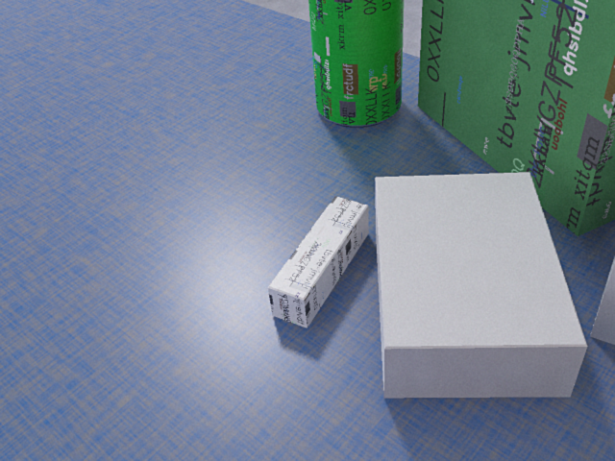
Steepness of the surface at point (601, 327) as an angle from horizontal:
90 degrees
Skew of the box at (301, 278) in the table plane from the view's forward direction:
32 degrees
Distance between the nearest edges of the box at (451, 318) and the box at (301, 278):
0.004 m
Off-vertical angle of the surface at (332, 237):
90 degrees
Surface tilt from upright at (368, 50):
0 degrees
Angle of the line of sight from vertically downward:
47 degrees
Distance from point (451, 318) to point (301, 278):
0.086 m
